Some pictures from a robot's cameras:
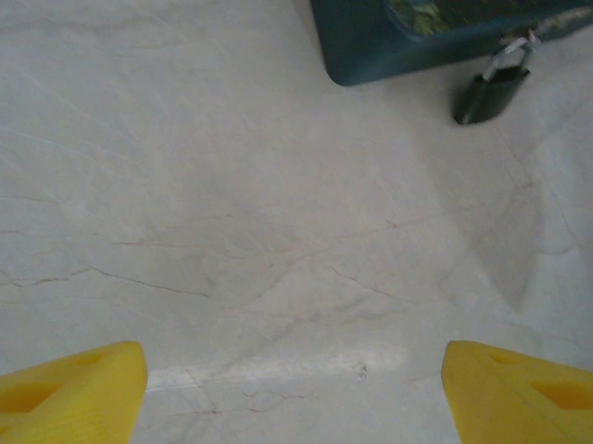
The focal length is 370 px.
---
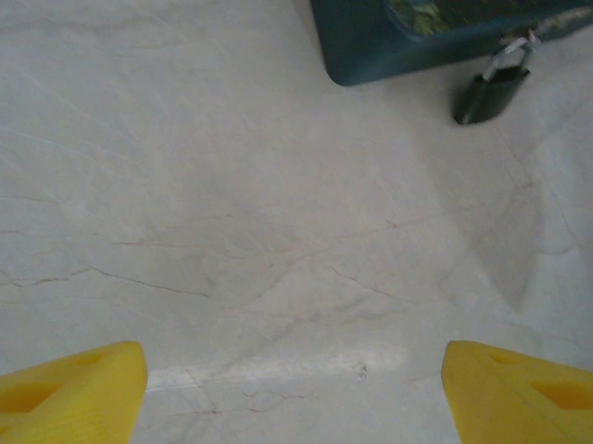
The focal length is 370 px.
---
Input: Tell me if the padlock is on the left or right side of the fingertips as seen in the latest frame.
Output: right
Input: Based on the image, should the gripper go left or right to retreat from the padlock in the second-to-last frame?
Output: left
